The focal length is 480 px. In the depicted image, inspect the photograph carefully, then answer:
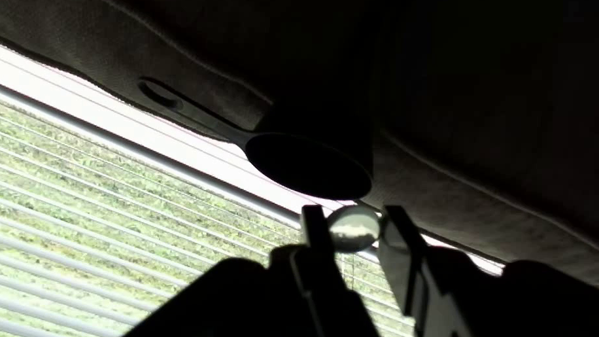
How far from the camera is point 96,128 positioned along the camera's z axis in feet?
1.86

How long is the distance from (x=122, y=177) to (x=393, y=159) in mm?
355

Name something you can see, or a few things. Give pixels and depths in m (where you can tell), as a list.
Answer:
- small clear ball [353,230]
- measuring cup [318,137]: 0.299 m
- sofa [102,47]: 0.318 m

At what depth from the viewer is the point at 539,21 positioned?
364 mm

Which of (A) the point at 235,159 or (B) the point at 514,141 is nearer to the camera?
(B) the point at 514,141

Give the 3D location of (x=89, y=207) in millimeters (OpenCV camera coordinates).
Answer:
(-241, 45, 531)

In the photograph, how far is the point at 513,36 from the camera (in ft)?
1.18

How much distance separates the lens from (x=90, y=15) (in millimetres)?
298

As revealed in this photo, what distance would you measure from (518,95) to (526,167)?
5.6 cm

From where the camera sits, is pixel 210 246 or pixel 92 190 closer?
pixel 92 190

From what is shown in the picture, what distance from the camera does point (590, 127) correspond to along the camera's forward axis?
1.257 ft

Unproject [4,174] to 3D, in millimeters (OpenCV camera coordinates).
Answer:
(-316, 6, 491)

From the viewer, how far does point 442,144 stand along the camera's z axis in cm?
35.3

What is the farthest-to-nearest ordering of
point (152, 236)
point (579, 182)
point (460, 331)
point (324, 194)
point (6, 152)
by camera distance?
point (152, 236) → point (6, 152) → point (579, 182) → point (324, 194) → point (460, 331)

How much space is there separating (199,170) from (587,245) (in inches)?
16.98

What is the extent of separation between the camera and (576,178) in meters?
0.39

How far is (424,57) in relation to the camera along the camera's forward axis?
0.34 m

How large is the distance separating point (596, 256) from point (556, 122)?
147 millimetres
